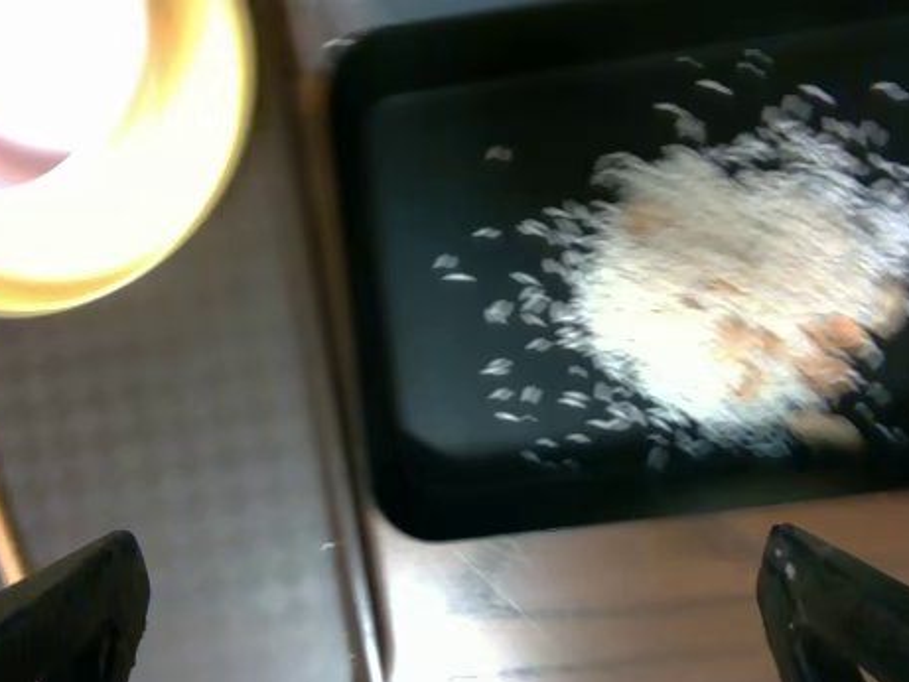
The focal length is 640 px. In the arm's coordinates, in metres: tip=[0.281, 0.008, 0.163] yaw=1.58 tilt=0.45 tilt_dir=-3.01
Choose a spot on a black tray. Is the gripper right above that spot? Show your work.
Black tray: pixel (539, 79)
Going straight down, the gripper lands at: (465, 443)
Gap right in the image ~ 0.029 m
Gap up in the image ~ 0.152 m
Image right, in the arm's axes = (cos(yaw), sin(yaw)) = (cos(1.58), sin(1.58)) = (-0.009, 1.000)
Image up, in the arm's axes = (-sin(yaw), cos(yaw)) = (-1.000, -0.009)
Move = gap right * image right + gap up * image up = 0.029 * (-0.009, 1.000) + 0.152 * (-1.000, -0.009) = (-0.152, 0.028) m
Goal = tip + move = (0.281, 0.008) + (-0.152, 0.028) = (0.129, 0.036) m
Distance to move = sqrt((-0.152)**2 + 0.028**2) = 0.155 m
Lined up (within 0.02 m)? 0.155 >= 0.02, so no
